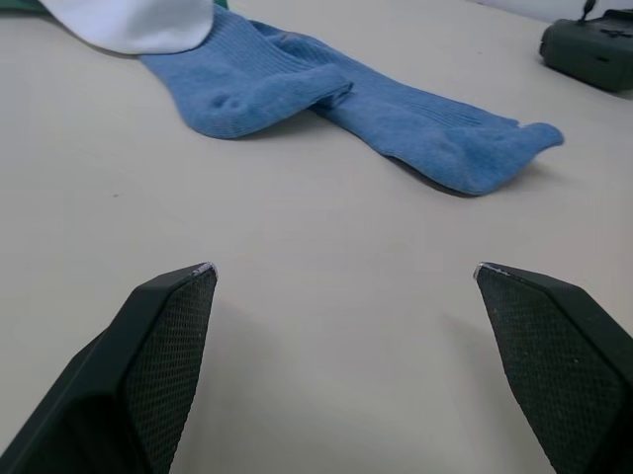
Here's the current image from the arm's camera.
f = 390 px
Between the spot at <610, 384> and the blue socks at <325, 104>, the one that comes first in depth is the spot at <610, 384>.
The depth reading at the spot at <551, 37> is 334 millimeters.
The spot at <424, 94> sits 247 millimeters from the camera.
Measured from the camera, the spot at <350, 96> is 223 millimeters away.
